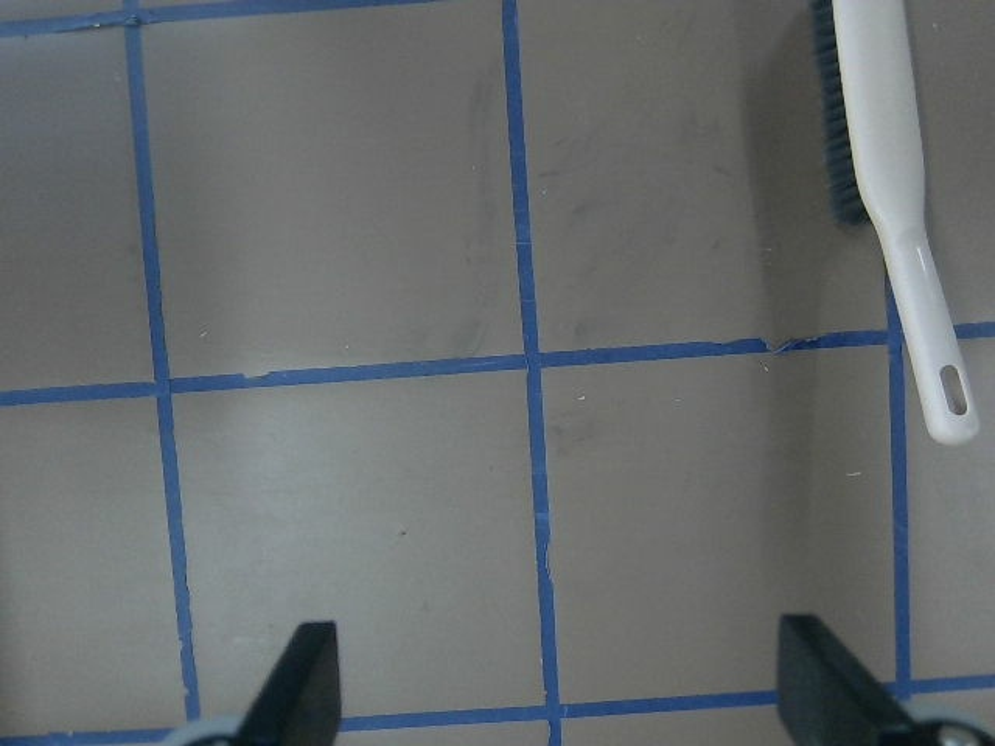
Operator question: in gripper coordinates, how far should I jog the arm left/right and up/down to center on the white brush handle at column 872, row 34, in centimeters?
right: 19.9 cm, up: 22.7 cm
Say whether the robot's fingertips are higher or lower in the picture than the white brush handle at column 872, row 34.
lower
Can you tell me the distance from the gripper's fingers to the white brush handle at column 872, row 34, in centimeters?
40.3 cm
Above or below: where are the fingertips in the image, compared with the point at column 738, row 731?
above
